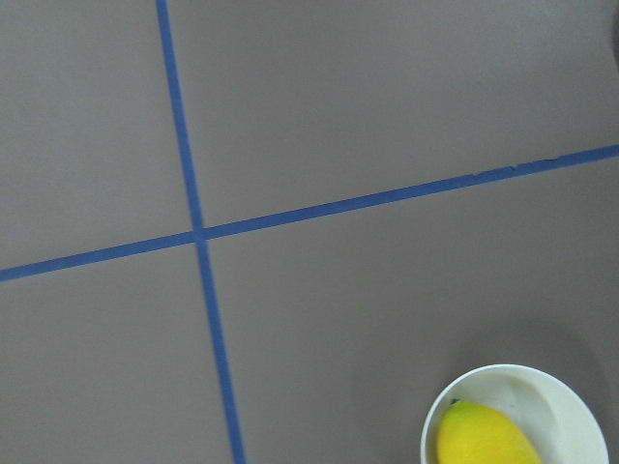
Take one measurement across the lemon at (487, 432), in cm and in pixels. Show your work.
Physical size ≈ 5.5 cm
Edges: (438, 432), (520, 432)
Size in the image = 520 − 438 = 82 px
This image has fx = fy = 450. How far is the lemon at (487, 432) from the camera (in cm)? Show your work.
Distance = focal length × physical size / size in the image = 450 × 5.5 / 82 = 30.2 cm
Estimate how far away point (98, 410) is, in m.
0.362
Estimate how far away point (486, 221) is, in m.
0.361
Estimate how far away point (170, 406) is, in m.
0.358
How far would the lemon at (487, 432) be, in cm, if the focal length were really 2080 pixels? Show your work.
Distance = focal length × physical size / size in the image = 2080 × 5.5 / 82 = 139.5 cm
